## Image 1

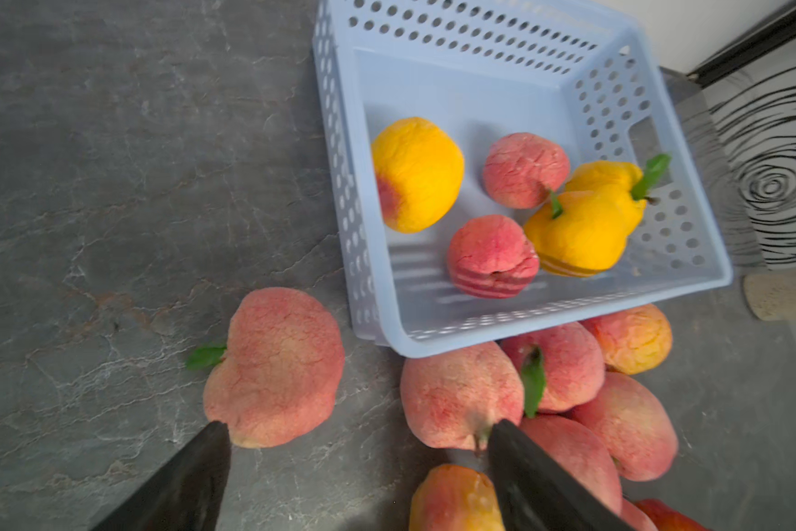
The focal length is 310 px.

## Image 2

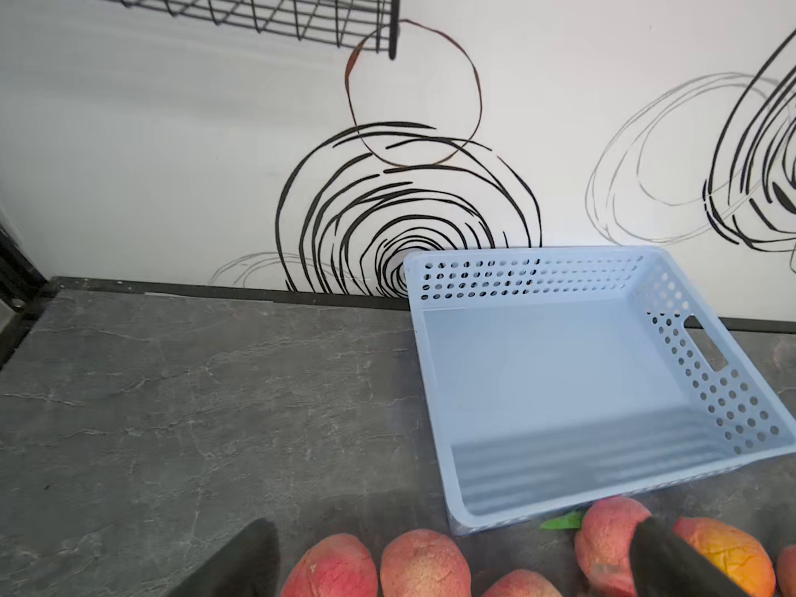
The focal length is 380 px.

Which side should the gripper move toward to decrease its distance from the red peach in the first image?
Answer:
Left
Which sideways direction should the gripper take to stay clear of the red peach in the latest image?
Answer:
Left
